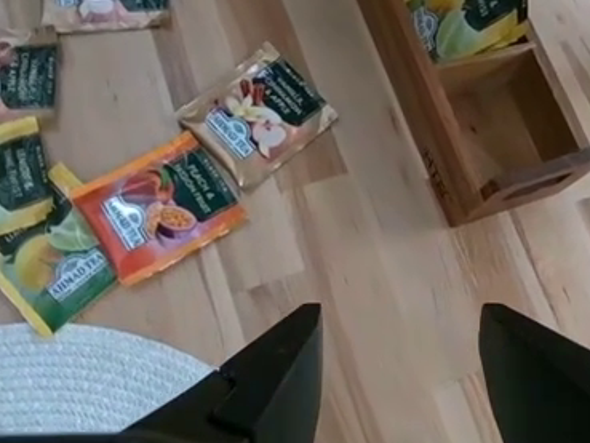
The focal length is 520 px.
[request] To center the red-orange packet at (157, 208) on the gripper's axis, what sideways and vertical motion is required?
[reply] Go 125 mm to the left and 33 mm down.
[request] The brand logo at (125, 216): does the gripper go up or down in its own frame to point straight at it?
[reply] In gripper coordinates, pointing straight at the brand logo at (125, 216) requires the gripper to move down.
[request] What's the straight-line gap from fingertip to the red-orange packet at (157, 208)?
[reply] Distance is 222 mm.
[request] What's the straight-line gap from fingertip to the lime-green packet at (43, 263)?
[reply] Distance is 243 mm.
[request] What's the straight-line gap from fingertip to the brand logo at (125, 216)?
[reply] Distance is 228 mm.
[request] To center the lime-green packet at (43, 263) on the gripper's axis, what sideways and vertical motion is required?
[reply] Aligning the claw with the lime-green packet at (43, 263) in the gripper's own frame takes 180 mm to the left and 55 mm down.
